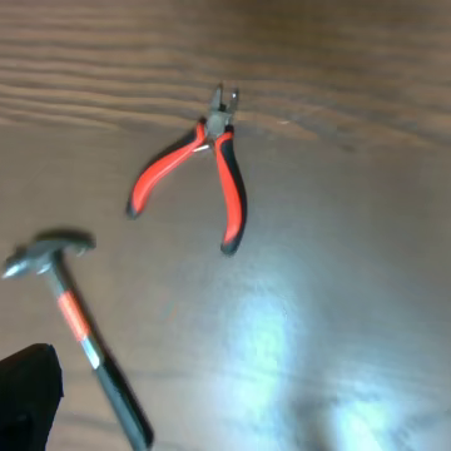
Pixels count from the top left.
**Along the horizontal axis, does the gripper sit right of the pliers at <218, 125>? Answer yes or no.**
Yes

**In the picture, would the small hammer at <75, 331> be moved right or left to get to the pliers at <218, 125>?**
Right

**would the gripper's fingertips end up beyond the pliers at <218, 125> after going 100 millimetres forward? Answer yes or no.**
No

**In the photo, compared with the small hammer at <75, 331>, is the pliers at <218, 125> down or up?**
Up

